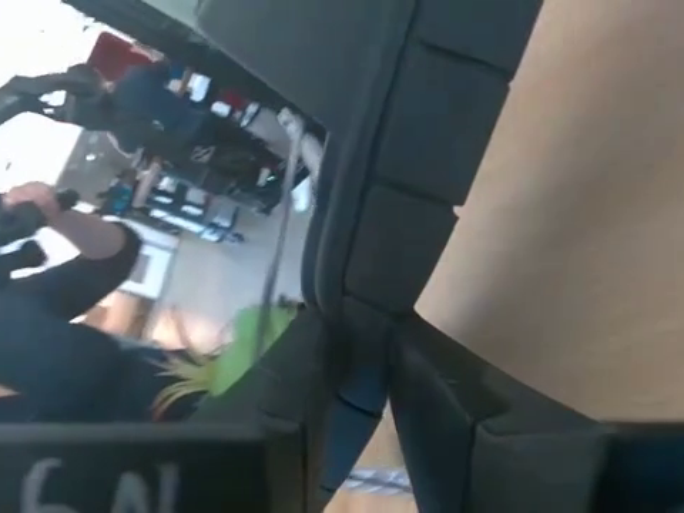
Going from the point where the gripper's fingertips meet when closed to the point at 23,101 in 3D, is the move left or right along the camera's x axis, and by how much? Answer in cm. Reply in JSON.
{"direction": "left", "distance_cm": 57.0}

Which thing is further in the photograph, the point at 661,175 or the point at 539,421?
the point at 661,175

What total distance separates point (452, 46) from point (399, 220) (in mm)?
34

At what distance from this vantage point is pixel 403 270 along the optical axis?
0.322 ft

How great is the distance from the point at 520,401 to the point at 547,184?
4.23 inches

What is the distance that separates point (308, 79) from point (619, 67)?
0.353 feet

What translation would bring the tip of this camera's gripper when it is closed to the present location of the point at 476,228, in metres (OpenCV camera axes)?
(0.047, -0.029, 0.067)

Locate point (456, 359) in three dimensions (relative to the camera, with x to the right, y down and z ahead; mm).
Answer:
(19, 17, 79)

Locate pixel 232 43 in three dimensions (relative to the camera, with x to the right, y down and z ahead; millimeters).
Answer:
(-23, -46, 97)

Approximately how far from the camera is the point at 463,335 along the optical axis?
0.163 meters

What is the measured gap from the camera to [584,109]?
0.153 metres

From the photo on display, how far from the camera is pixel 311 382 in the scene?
7.0 cm

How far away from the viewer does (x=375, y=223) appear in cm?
9.5

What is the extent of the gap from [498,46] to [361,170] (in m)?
0.033

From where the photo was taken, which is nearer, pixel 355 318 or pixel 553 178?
pixel 355 318

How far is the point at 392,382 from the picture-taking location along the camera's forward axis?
9.4 centimetres

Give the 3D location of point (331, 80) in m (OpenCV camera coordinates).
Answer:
(-0.002, -0.036, 0.094)

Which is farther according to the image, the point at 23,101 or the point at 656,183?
the point at 23,101

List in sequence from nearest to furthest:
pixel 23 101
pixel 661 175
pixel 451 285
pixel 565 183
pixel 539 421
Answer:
pixel 539 421, pixel 661 175, pixel 565 183, pixel 451 285, pixel 23 101

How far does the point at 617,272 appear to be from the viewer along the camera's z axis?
0.123 meters

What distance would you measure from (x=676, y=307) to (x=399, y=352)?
2.68 inches

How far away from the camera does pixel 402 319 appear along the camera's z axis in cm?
9.8

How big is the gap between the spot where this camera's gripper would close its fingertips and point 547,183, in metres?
0.089

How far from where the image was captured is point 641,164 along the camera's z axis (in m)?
0.128

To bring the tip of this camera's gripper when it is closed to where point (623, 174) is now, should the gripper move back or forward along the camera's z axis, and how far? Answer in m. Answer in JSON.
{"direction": "forward", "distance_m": 0.023}

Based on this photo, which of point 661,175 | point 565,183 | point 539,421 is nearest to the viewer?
point 539,421

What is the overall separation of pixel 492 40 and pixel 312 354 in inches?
2.57
